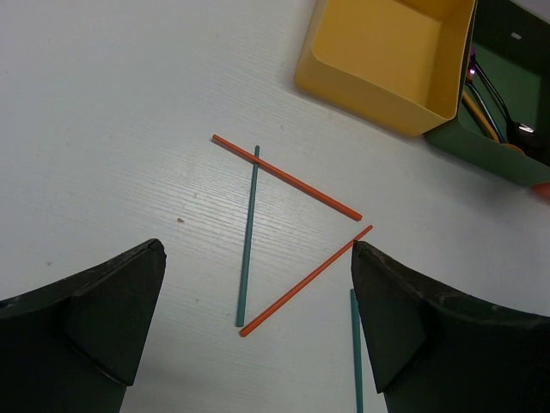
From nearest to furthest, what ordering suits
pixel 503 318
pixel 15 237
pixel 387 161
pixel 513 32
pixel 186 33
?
pixel 503 318 < pixel 15 237 < pixel 186 33 < pixel 387 161 < pixel 513 32

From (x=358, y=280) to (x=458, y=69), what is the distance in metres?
0.37

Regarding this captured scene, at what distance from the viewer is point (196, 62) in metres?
0.37

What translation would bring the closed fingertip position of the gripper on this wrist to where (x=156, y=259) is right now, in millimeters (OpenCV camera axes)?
(-41, 4, -10)

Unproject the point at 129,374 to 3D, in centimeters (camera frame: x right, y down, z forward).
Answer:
(-4.7, 5.6, 11.3)

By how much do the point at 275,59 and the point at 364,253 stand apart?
32.6 centimetres

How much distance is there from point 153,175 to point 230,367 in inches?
7.98

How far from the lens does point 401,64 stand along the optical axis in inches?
17.27

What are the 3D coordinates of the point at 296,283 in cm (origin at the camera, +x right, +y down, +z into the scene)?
(2.9, 7.7, 35.4)

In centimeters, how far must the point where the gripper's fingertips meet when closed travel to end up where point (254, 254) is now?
20.0

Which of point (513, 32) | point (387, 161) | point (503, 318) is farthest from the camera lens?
point (513, 32)

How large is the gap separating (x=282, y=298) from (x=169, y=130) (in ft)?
0.68

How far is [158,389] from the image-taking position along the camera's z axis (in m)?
0.30

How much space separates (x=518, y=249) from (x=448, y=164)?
0.493 ft

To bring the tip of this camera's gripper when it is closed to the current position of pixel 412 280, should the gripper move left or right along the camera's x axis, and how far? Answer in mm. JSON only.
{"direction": "right", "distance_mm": 46}

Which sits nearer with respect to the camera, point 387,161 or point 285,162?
point 285,162

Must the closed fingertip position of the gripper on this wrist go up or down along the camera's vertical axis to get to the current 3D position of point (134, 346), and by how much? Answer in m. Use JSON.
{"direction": "down", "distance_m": 0.031}

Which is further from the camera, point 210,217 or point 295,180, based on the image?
point 295,180

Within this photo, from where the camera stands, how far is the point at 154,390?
30.4 centimetres

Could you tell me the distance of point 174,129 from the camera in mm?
348

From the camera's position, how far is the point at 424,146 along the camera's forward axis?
427 millimetres

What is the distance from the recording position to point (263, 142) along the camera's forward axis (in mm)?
370

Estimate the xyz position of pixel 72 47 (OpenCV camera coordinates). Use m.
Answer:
(-0.197, -0.163, 0.335)

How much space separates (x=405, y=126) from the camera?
0.40 meters

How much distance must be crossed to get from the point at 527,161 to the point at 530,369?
0.45m

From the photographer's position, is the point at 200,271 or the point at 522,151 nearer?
the point at 200,271

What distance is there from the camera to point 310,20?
0.41 metres
